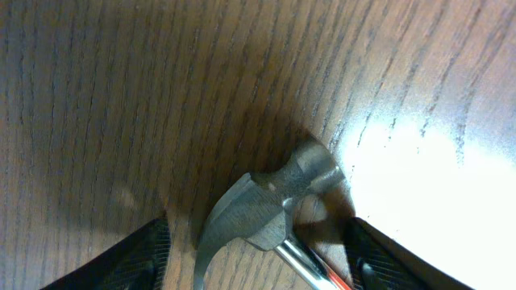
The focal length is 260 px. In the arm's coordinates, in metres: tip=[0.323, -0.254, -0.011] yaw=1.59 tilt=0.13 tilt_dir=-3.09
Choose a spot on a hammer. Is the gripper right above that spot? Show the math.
Hammer: pixel (250, 216)
Going straight down, the gripper lands at: (255, 235)
Gap right in the picture ≈ -0.002 m
Gap up in the picture ≈ 0.018 m
Picture right, in the arm's axes = (cos(yaw), sin(yaw)) = (cos(1.59), sin(1.59)) = (-0.019, 1.000)
Picture up, in the arm's axes = (-sin(yaw), cos(yaw)) = (-1.000, -0.019)
Move = gap right × picture right + gap up × picture up = -0.002 × (-0.019, 1.000) + 0.018 × (-1.000, -0.019) = (-0.018, -0.002) m
Goal = tip + move = (0.323, -0.254) + (-0.018, -0.002) = (0.305, -0.256) m
Length of the move = √((-0.018)² + (-0.002)²) = 0.018 m
Lined up (within 0.02 m)? 0.018 < 0.02, so yes
